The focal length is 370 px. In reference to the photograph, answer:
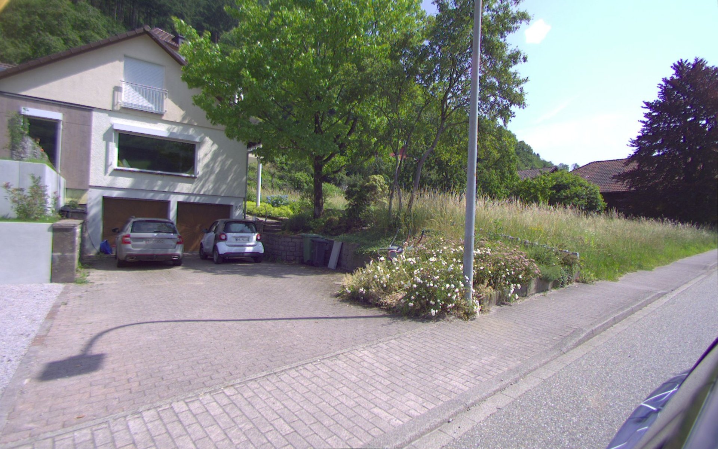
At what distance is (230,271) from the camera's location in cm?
1048

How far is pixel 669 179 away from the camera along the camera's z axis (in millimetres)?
34390

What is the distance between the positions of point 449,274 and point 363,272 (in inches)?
62.7

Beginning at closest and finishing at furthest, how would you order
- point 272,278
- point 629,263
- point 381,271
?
point 381,271 → point 272,278 → point 629,263

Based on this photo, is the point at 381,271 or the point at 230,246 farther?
the point at 230,246

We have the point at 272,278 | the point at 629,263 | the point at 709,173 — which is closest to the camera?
the point at 272,278

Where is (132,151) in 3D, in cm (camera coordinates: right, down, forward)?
(-1304, -387, 2187)

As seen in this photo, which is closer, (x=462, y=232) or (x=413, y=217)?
(x=462, y=232)

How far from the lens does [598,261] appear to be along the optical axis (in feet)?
31.8

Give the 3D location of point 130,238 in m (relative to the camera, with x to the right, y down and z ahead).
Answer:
(-6.19, 0.49, 10.29)

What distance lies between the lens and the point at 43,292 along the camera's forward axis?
22.5 feet

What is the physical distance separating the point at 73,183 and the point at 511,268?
49.4ft

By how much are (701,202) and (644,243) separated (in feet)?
82.8

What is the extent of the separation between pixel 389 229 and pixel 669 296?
711 centimetres

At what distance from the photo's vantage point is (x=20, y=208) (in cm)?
787

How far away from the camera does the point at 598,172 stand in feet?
153

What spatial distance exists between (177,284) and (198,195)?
9.07m

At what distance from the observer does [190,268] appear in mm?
11101

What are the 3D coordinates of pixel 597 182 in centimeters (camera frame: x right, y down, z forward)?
(2483, -374, 3783)

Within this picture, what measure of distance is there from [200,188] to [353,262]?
866 centimetres

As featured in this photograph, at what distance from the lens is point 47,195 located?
9382mm

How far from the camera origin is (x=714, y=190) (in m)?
26.8

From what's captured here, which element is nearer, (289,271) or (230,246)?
(289,271)
